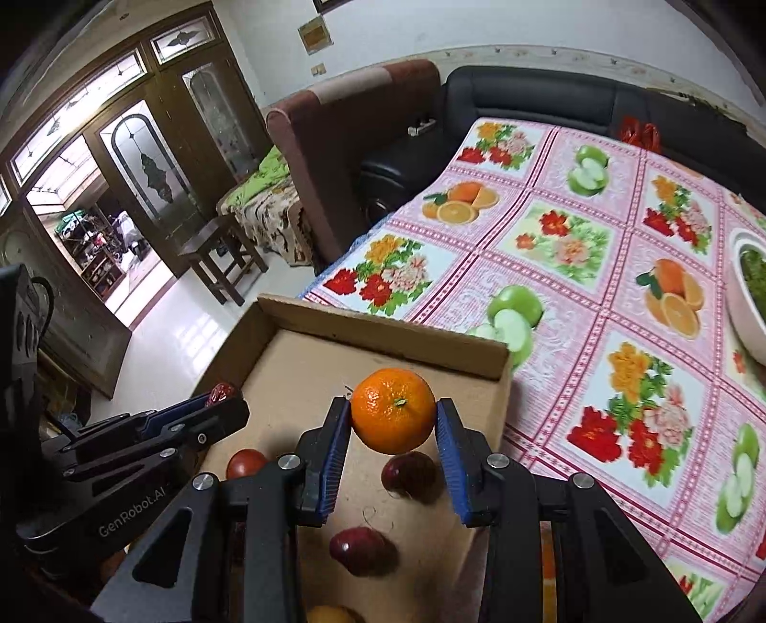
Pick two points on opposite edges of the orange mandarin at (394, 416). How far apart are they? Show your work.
True size ≈ 3.6 cm
Endpoints: (388, 367), (399, 454)
Size in the image = √((399 - 388)² + (454 - 367)²) = 88 px
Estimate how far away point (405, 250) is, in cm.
27.8
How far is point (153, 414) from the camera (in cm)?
12.1
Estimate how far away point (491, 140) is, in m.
0.312
